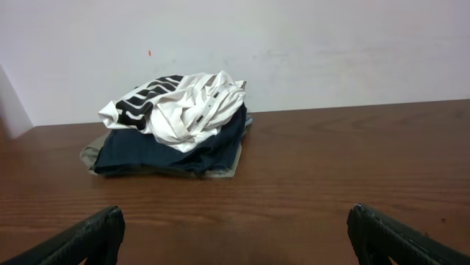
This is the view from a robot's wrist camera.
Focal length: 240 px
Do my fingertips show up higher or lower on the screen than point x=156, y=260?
higher
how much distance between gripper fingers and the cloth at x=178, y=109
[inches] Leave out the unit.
12.1
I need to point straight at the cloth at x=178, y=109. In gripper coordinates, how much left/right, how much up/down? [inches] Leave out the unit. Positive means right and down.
-3.6, 2.4
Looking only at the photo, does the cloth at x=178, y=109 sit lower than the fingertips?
no
